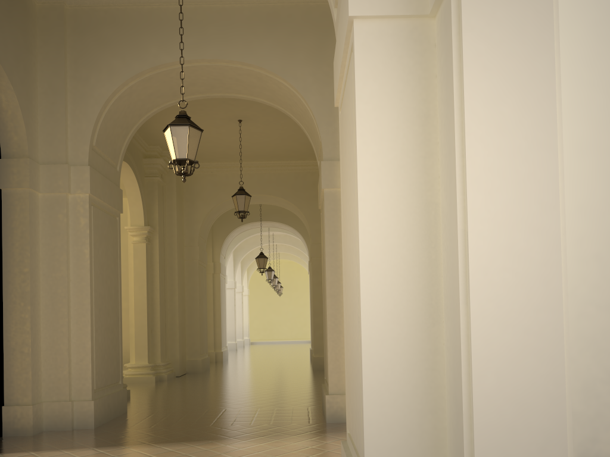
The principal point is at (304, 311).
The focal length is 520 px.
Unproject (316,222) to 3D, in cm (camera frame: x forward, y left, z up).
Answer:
(1652, -35, 282)

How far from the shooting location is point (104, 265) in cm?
855

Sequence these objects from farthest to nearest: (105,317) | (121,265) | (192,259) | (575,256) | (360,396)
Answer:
(121,265)
(192,259)
(105,317)
(575,256)
(360,396)

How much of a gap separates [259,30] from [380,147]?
18.8ft

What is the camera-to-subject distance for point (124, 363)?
20873 millimetres

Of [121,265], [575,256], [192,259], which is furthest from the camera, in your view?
[121,265]

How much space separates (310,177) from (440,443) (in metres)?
14.1

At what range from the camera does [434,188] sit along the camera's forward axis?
3489 mm

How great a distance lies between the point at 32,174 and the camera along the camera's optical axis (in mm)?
7614

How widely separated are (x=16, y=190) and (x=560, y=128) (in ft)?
23.8

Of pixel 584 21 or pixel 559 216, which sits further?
pixel 584 21

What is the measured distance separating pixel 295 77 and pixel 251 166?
8573mm

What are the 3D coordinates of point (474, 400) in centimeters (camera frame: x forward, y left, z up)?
(307, -100, -52)

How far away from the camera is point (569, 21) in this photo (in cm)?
494

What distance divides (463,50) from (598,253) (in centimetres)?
274

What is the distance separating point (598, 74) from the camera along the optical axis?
4933mm

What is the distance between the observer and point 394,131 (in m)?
3.49

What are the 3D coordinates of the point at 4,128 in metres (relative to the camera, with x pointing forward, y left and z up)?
(7.50, 4.32, 2.64)

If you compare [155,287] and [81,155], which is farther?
[155,287]

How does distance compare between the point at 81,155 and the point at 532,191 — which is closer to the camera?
the point at 532,191

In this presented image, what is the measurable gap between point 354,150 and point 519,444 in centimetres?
220

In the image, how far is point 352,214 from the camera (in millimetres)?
3879

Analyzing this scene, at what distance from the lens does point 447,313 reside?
11.1 feet
